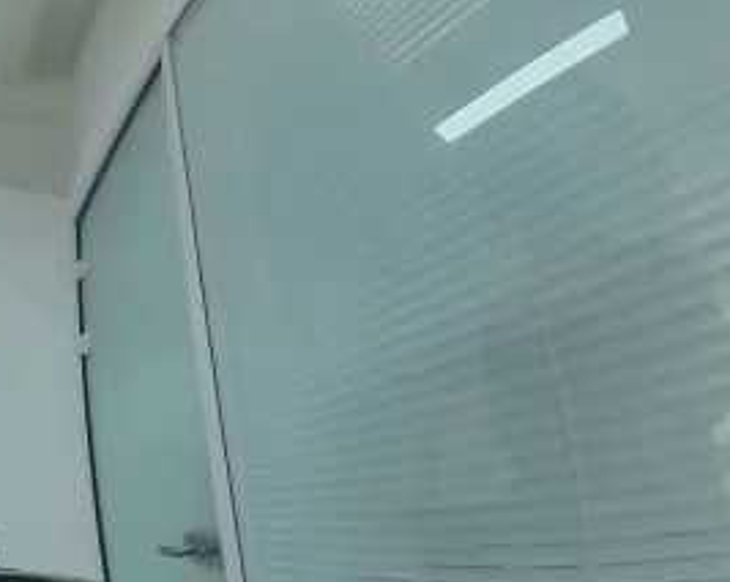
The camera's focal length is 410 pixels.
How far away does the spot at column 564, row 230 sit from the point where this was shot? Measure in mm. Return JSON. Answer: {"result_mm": 421}
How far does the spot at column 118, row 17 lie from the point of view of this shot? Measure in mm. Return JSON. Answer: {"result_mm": 1433}
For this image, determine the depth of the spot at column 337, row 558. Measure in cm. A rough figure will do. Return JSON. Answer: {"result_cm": 50}
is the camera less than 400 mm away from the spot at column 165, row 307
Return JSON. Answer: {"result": false}
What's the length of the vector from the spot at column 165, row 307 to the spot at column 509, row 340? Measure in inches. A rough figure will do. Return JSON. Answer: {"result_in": 30}
